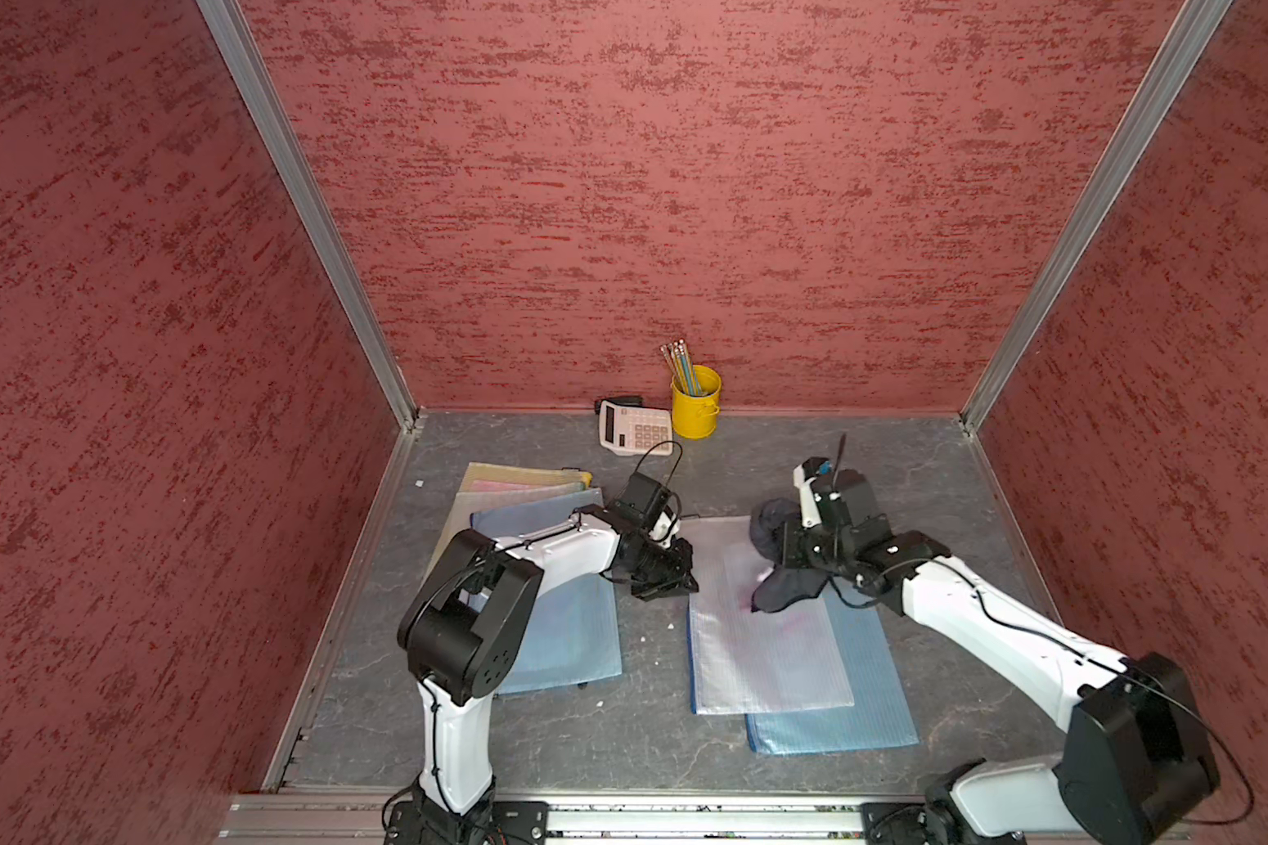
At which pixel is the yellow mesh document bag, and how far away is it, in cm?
(494, 475), 113.3 cm
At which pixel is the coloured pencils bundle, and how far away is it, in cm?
(689, 381), 113.3 cm
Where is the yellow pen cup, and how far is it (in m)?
(694, 415), 1.147 m
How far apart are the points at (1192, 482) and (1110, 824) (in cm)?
52.7
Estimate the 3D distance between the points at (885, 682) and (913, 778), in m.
0.129
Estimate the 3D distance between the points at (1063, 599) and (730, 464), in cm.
61.4
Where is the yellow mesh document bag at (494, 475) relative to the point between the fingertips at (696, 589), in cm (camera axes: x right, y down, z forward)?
-37.6, -17.9, 19.4
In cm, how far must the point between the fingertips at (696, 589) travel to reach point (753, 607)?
9.5
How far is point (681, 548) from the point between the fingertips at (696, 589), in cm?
10.8
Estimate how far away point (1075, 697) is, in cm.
44.6
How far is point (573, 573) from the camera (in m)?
0.647
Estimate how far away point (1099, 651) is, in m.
0.467
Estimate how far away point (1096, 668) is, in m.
0.457
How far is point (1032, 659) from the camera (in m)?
0.477
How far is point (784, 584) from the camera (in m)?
0.846
